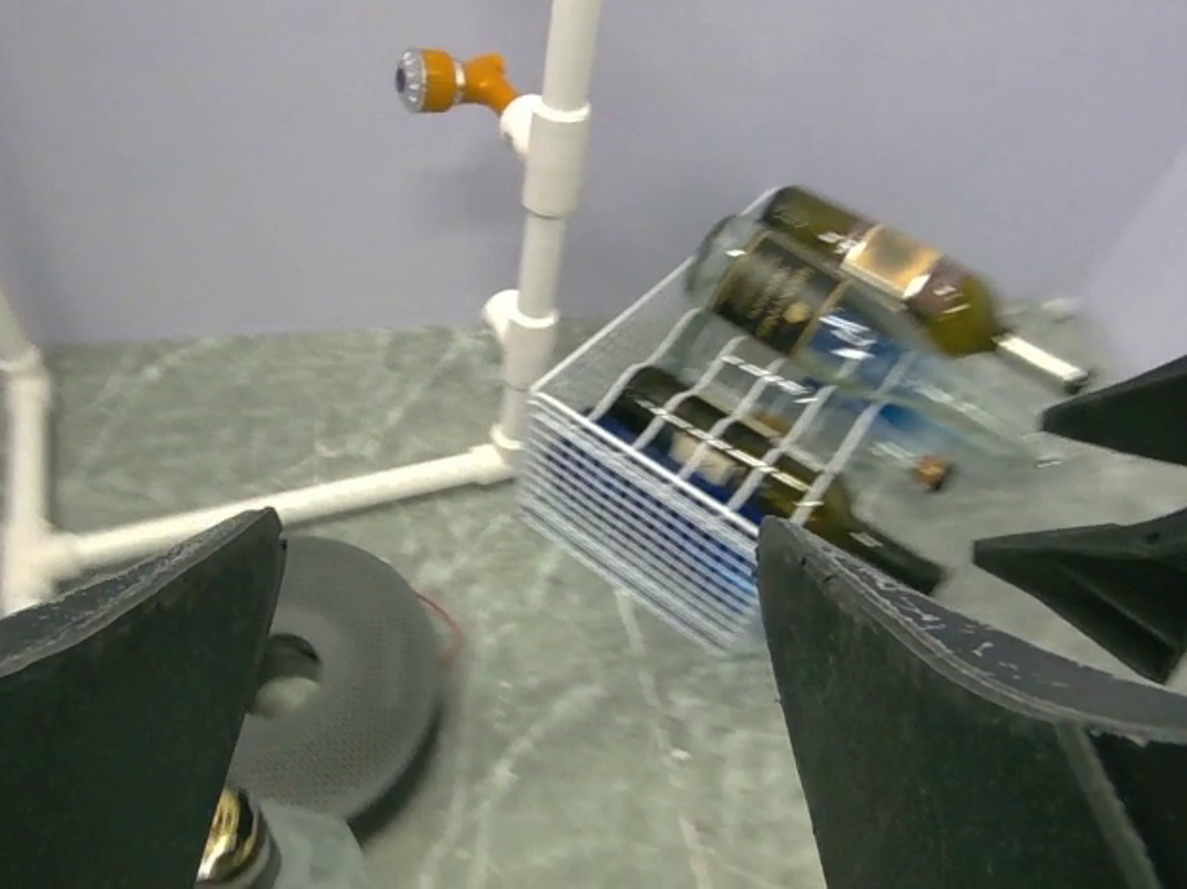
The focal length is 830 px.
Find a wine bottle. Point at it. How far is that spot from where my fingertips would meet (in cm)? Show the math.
Where the fingertips would meet: pixel (517, 533), depth ≈ 14.9 cm
Wine bottle: pixel (707, 441), depth ≈ 65.2 cm
Ahead = object depth − fingertip depth = 65.2 − 14.9 = 50.3 cm
Right of the fingertips ≈ 12.9 cm
Down from the fingertips ≈ -1.3 cm
Distance = √(ahead² + right² + down²) = √(50.3² + 12.9² + (-1.3)²) = 51.9 cm
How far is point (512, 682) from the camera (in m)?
0.581
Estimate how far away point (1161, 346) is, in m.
0.878
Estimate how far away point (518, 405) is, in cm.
62.6
